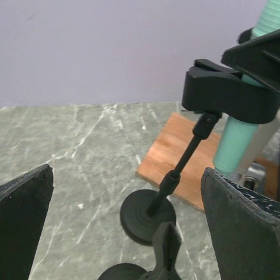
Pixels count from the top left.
lateral offset of the clip near x=229, y=96 from the gripper fingers? Use a full sentence.
The off-center distance of the clip near x=229, y=96 from the gripper centerline is 9.7 cm to the right.
i need the depth for the clip near x=229, y=96
Use a full sentence.
The clip near x=229, y=96 lies at roughly 25.0 cm from the camera.
